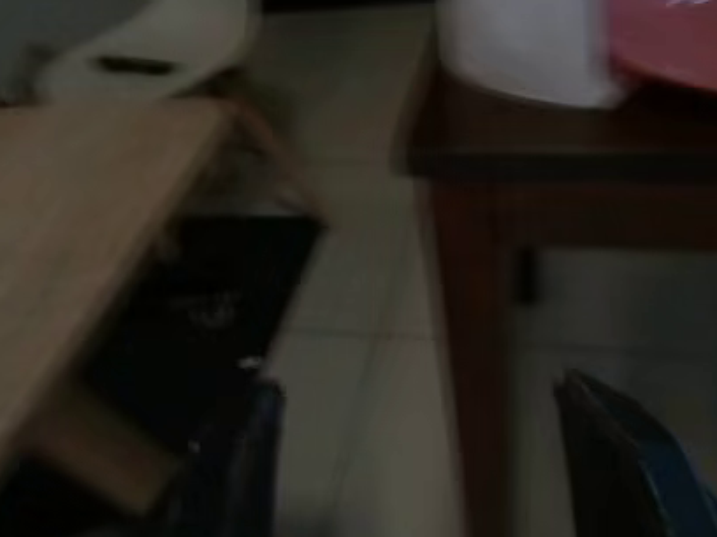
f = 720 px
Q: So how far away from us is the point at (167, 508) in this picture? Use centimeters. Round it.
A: 8 cm
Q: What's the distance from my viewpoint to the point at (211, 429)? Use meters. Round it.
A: 0.09 m
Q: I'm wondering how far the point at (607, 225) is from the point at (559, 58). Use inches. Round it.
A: 4 in
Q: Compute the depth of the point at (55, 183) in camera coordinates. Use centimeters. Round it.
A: 43 cm
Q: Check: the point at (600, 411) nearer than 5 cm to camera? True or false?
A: false
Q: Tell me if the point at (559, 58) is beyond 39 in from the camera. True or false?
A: false
